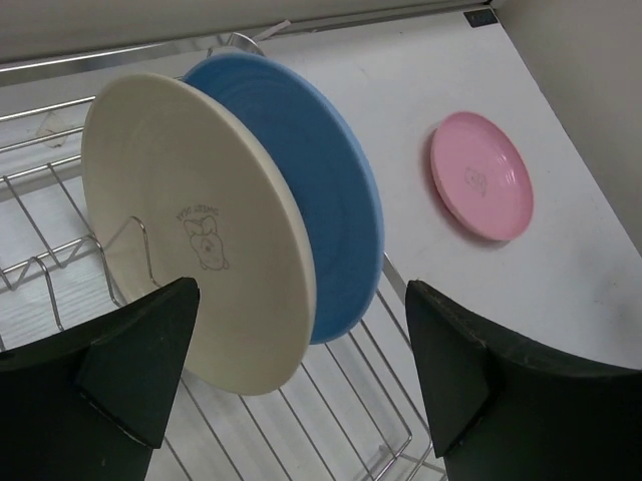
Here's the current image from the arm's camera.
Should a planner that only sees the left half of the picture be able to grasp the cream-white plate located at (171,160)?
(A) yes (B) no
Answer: A
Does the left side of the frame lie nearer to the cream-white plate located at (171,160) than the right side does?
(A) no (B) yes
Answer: B
